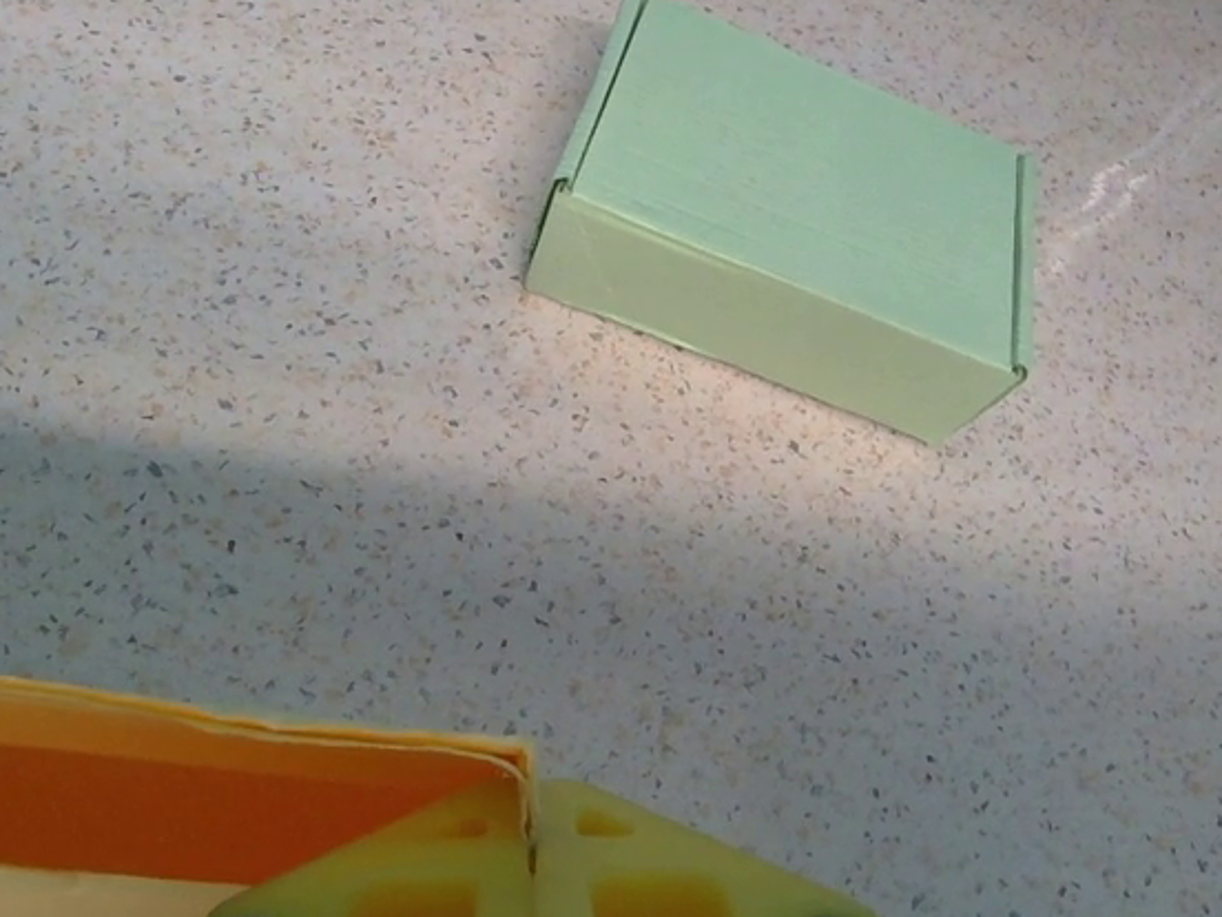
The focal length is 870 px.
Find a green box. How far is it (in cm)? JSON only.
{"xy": [784, 222], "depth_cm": 25.8}
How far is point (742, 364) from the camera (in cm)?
28.0
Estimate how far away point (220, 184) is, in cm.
26.9
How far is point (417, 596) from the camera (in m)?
0.229
